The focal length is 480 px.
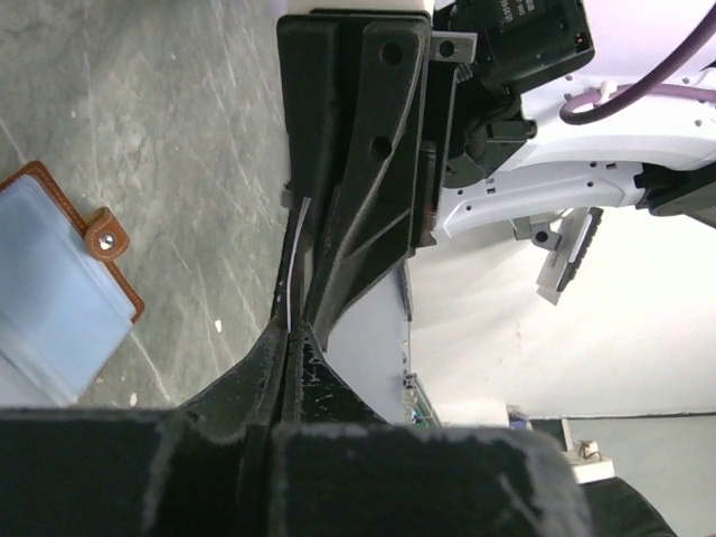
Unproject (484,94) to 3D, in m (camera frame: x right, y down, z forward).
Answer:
(0.074, -0.102, 0.291)

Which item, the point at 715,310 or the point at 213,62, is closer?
the point at 213,62

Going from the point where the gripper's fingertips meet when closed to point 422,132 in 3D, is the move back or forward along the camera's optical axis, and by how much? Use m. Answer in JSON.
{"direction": "forward", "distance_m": 0.070}

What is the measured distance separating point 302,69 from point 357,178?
4.7cm

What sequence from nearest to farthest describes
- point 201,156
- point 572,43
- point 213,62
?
point 572,43 → point 201,156 → point 213,62

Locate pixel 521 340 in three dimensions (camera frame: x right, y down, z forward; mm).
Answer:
(558, 248, 1709)

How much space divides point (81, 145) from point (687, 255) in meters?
1.493

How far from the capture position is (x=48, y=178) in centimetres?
23.1

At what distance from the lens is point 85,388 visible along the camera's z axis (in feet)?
0.770

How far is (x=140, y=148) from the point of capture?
32.1 centimetres

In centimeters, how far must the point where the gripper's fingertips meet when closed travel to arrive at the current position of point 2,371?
14.4

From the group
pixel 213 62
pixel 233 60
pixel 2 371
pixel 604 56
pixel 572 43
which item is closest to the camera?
pixel 2 371

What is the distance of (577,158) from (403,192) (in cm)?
24.8

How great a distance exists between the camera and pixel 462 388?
6.668 feet

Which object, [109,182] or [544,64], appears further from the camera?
[109,182]

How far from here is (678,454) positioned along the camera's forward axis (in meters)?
2.193

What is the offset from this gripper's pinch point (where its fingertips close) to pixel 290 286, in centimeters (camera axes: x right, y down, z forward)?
(-0.5, -1.2, 2.9)

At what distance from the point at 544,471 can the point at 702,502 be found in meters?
2.671

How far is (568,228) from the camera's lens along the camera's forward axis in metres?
0.923

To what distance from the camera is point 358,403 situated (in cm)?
8.2

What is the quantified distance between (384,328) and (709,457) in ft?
6.737

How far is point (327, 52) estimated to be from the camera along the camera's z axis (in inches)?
7.06

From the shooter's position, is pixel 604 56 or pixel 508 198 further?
pixel 604 56

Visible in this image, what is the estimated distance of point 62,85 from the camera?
263 millimetres

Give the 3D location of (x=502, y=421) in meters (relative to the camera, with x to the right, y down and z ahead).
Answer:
(0.647, 0.688, 2.230)

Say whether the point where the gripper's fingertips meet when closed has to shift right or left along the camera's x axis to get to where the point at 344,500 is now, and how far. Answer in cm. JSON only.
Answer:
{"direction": "right", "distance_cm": 1.9}

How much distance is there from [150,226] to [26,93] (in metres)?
0.107
